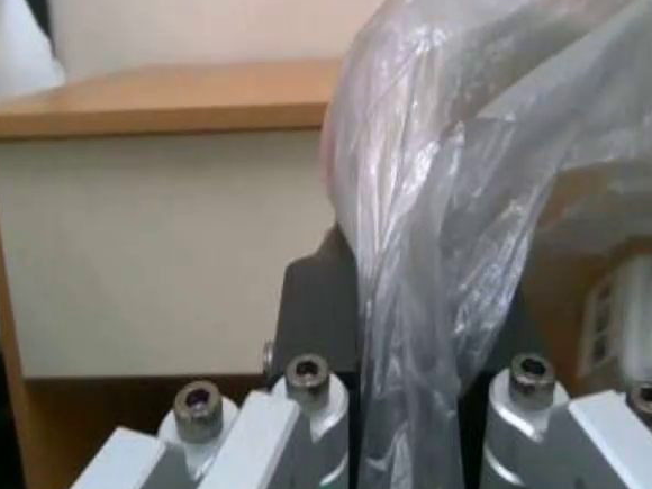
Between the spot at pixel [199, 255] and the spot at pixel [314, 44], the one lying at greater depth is the spot at pixel [314, 44].
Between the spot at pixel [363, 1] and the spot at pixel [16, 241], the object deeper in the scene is the spot at pixel [363, 1].
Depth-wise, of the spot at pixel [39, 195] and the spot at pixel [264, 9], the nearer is the spot at pixel [39, 195].
